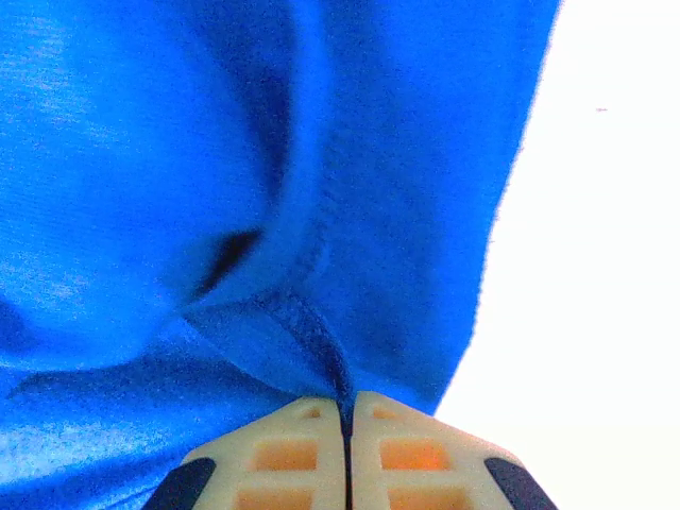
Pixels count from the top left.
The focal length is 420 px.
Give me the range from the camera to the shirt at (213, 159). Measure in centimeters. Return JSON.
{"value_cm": 8.2}
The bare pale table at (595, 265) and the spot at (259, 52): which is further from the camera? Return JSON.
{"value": "bare pale table at (595, 265)"}
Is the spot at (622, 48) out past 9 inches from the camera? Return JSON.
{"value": false}
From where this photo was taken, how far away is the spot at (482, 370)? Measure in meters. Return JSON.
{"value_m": 0.122}
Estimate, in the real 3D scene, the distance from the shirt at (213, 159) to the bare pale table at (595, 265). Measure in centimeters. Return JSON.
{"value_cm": 11.2}
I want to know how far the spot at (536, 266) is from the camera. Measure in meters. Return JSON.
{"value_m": 0.118}
